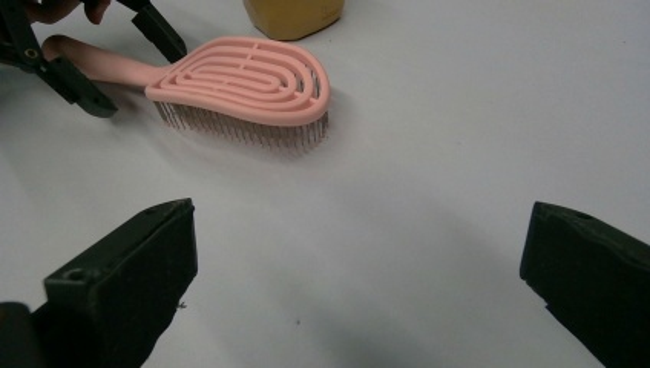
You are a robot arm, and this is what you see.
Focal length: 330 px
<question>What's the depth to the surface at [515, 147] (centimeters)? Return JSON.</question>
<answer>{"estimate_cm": 18.7}</answer>
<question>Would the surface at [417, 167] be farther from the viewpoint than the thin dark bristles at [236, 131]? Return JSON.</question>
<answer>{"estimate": false}</answer>
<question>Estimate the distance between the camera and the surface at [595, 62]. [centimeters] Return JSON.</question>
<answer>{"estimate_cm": 22.5}</answer>
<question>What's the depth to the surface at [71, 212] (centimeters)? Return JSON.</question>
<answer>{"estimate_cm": 19.1}</answer>
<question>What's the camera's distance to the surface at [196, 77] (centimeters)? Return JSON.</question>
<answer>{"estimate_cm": 20.5}</answer>
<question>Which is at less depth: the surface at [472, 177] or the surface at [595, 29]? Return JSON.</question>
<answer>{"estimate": "surface at [472, 177]"}</answer>
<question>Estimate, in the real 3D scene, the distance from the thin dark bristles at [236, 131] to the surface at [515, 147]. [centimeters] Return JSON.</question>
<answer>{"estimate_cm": 16.8}</answer>
